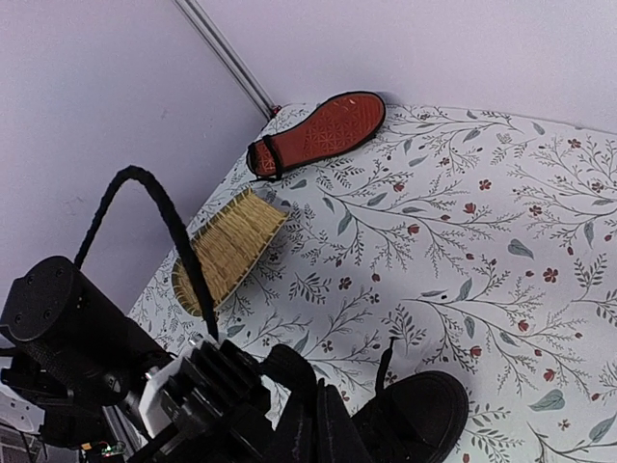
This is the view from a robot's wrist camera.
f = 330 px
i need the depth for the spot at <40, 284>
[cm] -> About 14.4 cm.
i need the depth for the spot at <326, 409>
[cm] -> About 7.6 cm.
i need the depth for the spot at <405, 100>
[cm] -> About 51.4 cm.
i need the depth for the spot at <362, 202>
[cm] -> About 44.9 cm.
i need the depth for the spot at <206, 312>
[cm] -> About 13.9 cm.
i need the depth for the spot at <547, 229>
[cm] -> About 29.3 cm.
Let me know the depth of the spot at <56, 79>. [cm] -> That's 43.5 cm.
